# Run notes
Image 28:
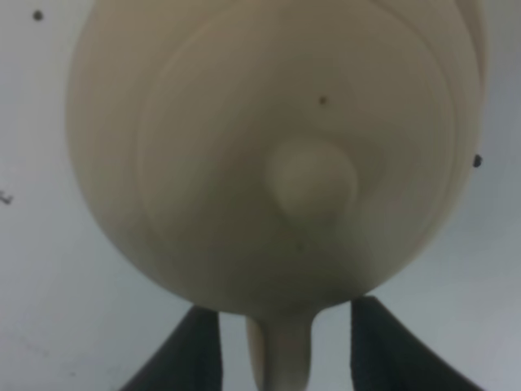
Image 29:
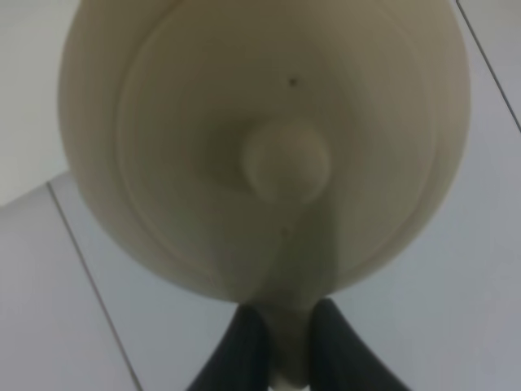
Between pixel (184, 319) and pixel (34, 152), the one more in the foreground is pixel (34, 152).
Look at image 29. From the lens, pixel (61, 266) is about 451 mm away.
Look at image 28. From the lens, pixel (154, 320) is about 175 mm away.
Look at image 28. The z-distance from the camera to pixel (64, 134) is 150 mm.
